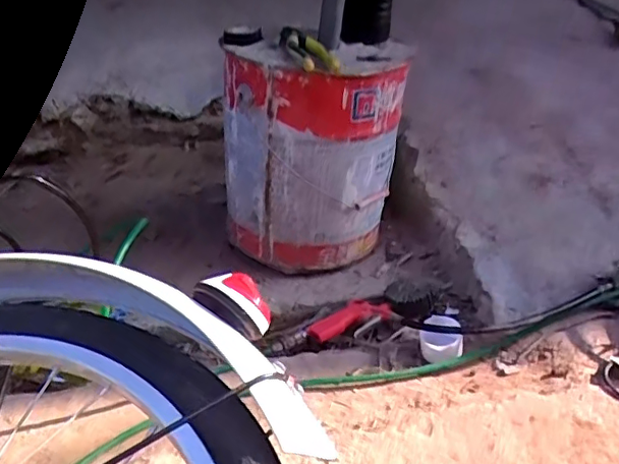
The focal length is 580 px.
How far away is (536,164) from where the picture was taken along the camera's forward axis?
3.345ft

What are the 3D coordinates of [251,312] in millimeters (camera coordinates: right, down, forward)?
(-40, 56, 397)

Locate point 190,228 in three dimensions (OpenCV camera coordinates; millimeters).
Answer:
(-211, -6, 1026)

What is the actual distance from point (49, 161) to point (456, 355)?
94.1 cm

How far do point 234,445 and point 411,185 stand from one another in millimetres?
741

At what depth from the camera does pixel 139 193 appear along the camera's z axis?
3.815 feet

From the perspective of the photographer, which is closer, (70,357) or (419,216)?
(70,357)

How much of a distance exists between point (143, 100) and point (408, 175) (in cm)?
60.5

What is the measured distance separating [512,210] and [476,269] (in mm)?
144

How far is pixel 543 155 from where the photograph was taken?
3.380 ft

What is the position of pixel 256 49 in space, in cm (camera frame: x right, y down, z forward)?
(-7.4, -25.3, 79.8)

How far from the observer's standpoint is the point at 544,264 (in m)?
0.87

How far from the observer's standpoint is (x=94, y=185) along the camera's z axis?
3.897 ft

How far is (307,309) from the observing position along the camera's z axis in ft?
2.89

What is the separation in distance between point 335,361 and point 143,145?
712 millimetres

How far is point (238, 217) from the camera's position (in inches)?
36.58

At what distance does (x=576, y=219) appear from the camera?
93.6 cm

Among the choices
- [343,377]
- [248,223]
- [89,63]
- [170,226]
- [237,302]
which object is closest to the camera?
[237,302]

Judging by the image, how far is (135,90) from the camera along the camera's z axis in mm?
1246

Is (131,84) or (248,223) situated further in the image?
(131,84)

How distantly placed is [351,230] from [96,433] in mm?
460

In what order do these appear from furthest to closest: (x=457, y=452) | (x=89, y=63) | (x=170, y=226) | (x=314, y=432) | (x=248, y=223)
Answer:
1. (x=89, y=63)
2. (x=170, y=226)
3. (x=248, y=223)
4. (x=457, y=452)
5. (x=314, y=432)

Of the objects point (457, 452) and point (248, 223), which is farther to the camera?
point (248, 223)
